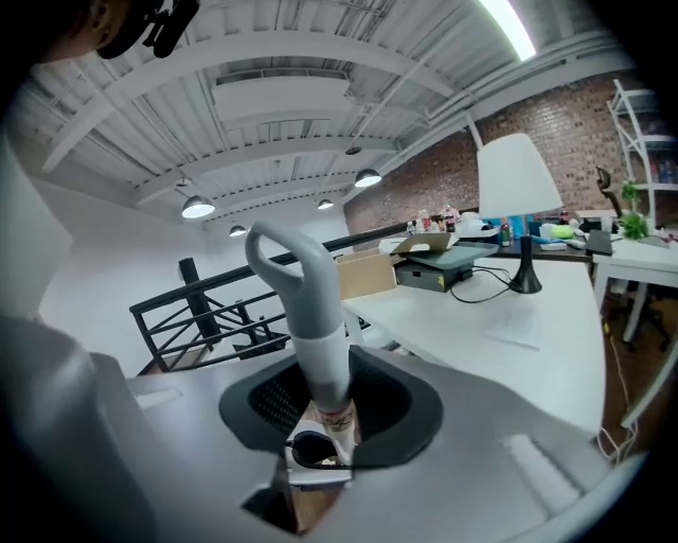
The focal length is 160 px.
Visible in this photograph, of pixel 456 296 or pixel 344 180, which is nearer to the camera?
pixel 456 296

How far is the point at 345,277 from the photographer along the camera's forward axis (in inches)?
22.56

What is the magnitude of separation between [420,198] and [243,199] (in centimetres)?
461.3

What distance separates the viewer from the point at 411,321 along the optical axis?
1.132 feet

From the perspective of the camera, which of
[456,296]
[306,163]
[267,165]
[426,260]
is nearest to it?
[456,296]

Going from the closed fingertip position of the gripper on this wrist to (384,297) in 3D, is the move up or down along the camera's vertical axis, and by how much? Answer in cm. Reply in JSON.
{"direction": "down", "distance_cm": 5.4}

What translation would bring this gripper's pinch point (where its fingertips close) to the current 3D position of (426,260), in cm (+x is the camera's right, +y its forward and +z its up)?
(29.2, 35.2, 7.1)

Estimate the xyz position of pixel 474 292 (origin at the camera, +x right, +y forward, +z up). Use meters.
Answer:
(0.388, 0.360, -0.073)

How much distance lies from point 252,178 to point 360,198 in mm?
3654

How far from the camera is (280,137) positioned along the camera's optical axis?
2306mm

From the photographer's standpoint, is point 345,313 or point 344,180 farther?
point 344,180

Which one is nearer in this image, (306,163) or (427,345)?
(427,345)

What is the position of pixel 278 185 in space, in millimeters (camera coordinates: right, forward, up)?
(-1653, 4231, 2358)

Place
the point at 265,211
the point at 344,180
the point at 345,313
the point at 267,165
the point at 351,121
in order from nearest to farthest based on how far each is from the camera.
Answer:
1. the point at 345,313
2. the point at 351,121
3. the point at 267,165
4. the point at 344,180
5. the point at 265,211

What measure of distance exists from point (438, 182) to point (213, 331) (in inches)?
183.65

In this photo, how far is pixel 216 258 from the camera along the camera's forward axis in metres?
5.131

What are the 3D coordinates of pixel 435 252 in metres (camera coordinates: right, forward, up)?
(0.352, 0.501, 0.045)

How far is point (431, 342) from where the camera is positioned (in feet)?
0.850

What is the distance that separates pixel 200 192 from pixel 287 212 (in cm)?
334.7

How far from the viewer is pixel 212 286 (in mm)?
903

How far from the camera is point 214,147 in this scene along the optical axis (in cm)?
188.8

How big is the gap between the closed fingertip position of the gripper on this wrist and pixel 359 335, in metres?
0.699

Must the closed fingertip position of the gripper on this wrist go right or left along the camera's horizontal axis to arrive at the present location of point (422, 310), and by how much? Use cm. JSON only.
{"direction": "right", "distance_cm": 23.3}

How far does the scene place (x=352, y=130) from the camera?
2.616 metres

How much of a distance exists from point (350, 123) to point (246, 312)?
14.989ft

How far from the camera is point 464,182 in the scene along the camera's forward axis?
2.224 meters

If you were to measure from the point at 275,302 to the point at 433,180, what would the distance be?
626.6 cm
